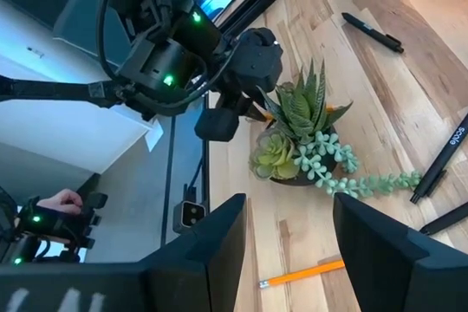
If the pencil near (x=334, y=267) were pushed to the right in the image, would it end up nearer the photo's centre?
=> no
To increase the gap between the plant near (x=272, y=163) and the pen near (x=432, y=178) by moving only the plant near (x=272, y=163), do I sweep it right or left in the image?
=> left
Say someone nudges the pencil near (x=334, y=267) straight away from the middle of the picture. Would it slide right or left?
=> right
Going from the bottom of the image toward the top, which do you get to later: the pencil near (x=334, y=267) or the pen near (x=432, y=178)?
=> the pen
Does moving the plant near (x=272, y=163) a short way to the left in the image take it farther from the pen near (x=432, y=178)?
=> yes
